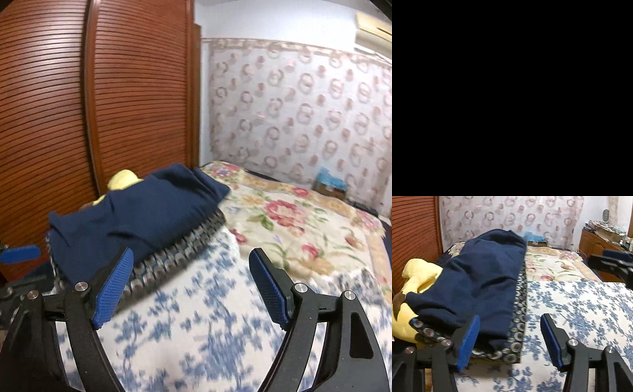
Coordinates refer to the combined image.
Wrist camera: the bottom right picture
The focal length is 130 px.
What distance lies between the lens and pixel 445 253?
1078mm

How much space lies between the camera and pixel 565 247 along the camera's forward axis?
2007mm

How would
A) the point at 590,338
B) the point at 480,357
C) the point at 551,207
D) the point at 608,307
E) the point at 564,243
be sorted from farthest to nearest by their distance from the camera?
the point at 564,243
the point at 551,207
the point at 608,307
the point at 590,338
the point at 480,357

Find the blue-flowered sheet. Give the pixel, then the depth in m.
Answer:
(577, 311), 0.313 m

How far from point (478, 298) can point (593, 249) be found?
2.033 meters

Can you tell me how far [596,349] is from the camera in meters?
0.071

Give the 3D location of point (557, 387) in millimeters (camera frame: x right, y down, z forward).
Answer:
(73, 154, 171)

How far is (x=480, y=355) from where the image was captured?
5.81 inches

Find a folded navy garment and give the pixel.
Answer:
(479,277)

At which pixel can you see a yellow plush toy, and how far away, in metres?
(418, 272), 0.403 metres

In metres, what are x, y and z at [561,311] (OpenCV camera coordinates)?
(0.118, 0.045, 0.309)

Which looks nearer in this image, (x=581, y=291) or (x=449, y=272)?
(x=449, y=272)

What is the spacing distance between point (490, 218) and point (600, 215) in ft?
6.223

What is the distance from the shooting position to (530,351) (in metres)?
0.225

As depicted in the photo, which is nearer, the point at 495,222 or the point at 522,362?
the point at 522,362

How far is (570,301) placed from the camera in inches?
13.52

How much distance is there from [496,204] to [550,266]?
1241 millimetres

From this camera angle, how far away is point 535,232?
1.873 meters

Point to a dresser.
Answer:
(594, 244)

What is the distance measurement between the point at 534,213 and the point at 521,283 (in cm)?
184.3

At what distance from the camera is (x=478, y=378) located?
6.94 inches
